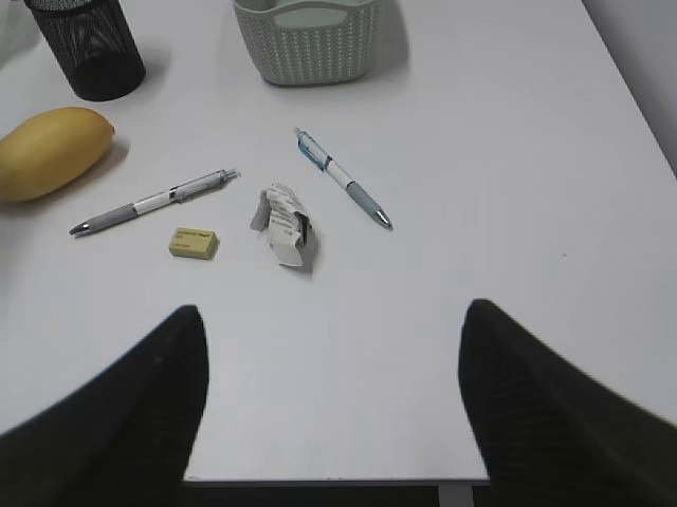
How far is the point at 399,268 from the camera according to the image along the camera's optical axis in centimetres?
40.1

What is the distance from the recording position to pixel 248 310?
15.20 inches

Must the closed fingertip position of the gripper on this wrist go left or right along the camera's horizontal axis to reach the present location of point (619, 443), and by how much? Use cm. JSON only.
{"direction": "right", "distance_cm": 3.7}

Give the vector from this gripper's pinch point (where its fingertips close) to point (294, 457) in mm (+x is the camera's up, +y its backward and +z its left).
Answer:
(-113, -200, 27)

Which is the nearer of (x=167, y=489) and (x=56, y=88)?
(x=167, y=489)

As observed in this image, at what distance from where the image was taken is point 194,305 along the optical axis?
0.391 meters

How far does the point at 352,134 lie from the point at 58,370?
1.023 feet

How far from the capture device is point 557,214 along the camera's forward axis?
1.399 ft

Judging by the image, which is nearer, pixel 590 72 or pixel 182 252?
pixel 182 252

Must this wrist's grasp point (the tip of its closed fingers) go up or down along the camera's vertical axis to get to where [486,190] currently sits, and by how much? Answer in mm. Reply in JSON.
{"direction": "up", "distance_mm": 62}

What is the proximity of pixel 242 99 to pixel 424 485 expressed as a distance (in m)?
0.395

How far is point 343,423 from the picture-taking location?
33.2cm

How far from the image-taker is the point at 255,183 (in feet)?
1.523

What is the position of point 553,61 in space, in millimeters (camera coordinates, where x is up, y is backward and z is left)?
(181, -549, -224)

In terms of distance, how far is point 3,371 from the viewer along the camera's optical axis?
366mm

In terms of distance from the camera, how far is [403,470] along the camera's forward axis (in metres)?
0.314

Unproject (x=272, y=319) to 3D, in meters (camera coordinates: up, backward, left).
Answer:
(-0.063, -0.380, 0.050)

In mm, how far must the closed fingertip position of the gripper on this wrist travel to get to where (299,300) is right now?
270

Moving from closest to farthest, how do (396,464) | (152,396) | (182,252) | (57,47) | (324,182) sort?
(152,396)
(396,464)
(182,252)
(324,182)
(57,47)

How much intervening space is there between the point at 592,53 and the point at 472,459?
17.61 inches

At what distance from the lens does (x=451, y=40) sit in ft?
1.908

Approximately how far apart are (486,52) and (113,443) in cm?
57.3

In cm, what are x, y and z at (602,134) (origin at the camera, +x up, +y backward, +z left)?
(9.1, -48.0, -24.1)

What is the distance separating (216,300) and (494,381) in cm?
31.8

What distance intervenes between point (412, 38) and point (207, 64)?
0.754 ft

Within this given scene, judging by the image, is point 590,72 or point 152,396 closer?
point 152,396

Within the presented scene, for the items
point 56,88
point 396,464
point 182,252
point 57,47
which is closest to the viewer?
point 396,464
